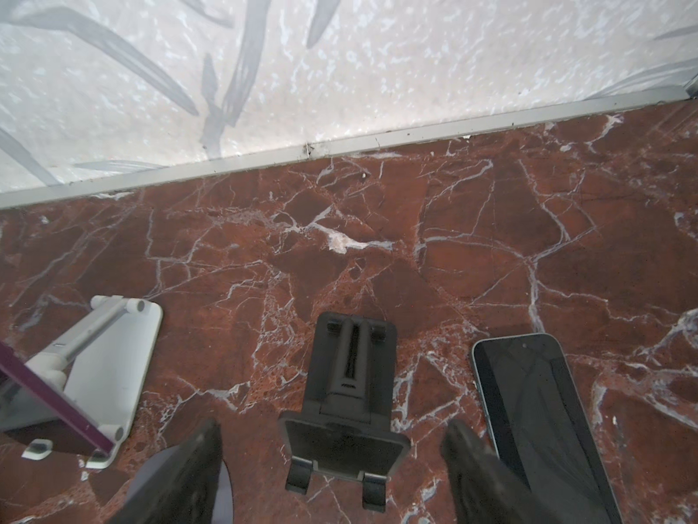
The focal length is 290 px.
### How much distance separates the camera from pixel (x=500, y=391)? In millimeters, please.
Somewhere near 241 millimeters.

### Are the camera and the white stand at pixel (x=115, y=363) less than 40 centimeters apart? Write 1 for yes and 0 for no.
1

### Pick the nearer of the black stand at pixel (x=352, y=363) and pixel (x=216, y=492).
Pixel (x=216, y=492) sits closer.

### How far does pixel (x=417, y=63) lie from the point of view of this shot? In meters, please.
0.309 meters from the camera.

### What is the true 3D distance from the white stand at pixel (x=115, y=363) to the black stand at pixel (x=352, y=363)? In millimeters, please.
Looks like 208 millimeters.

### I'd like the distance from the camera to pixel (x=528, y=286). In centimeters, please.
That's 28.1 centimeters.

